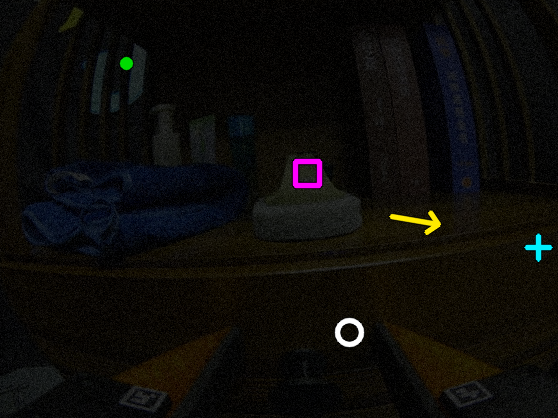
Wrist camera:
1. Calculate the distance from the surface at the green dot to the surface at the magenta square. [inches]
16.2 inches.
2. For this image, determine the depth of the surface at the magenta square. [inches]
7.2 inches.
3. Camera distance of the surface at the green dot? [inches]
14.2 inches.
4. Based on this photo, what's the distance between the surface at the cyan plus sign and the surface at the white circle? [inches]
4.9 inches.
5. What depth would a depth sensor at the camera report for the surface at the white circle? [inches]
5.0 inches.
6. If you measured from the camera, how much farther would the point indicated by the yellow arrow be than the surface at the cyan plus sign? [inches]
1.9 inches.
